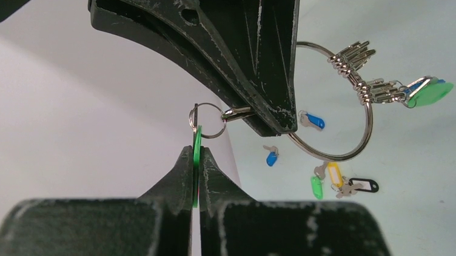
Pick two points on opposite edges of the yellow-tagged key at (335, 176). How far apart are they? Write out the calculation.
Actual span ≈ 4.6 cm
Endpoints: (331, 162), (339, 187)
Apparent span = √((339 − 331)² + (187 − 162)²) = 26 px
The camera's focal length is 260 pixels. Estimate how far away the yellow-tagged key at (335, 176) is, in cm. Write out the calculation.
Depth = focal length × actual span ÷ apparent span = 260 × 4.6 ÷ 26 = 46.0 cm
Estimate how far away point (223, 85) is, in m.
0.147
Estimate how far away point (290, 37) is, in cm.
14.3
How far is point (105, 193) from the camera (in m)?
0.655
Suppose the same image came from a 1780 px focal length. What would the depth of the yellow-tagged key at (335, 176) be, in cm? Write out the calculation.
Depth = focal length × actual span ÷ apparent span = 1780 × 4.6 ÷ 26 = 314.9 cm
